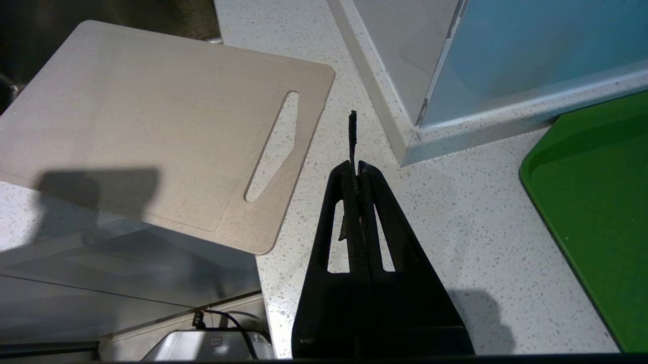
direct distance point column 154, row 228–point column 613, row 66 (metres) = 0.485
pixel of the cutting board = column 152, row 127
